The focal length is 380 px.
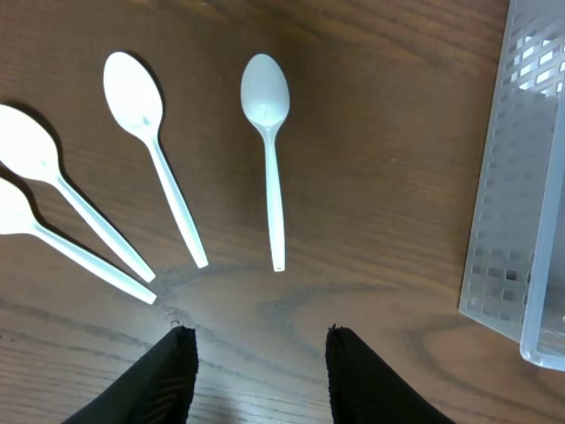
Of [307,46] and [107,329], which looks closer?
[107,329]

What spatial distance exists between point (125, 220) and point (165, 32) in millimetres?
149

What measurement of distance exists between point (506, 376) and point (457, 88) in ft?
0.771

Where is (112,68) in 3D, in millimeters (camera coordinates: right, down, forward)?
(-127, -107, 277)

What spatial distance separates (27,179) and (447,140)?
32.8 cm

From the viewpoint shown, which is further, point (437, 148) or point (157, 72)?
point (437, 148)

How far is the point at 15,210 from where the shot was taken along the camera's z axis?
10.40 inches

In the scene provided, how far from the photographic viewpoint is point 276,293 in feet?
0.962

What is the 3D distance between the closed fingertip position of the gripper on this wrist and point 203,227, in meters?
0.201

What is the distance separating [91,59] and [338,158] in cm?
20.5

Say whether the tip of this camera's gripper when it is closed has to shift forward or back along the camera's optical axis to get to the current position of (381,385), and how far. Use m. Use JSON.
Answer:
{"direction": "back", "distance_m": 0.030}

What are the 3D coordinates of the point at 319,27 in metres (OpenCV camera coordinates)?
(0.029, -0.147, 0.307)

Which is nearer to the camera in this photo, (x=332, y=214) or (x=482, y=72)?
(x=332, y=214)

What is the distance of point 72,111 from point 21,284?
0.134 metres

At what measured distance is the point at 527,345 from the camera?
225 mm

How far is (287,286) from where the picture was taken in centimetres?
29.5

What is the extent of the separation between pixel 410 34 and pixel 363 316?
0.230m

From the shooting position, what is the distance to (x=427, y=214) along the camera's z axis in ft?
1.025

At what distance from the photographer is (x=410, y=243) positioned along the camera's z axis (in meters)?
0.309

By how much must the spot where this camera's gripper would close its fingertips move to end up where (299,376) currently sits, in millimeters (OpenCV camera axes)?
(20, 92, 198)

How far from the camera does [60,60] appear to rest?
279 mm

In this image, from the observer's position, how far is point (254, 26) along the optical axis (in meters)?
0.300

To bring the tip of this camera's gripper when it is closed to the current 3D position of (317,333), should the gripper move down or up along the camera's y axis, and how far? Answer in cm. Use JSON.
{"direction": "down", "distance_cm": 6.0}

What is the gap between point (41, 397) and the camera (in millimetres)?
267

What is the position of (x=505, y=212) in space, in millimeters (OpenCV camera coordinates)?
(156, 0, 278)
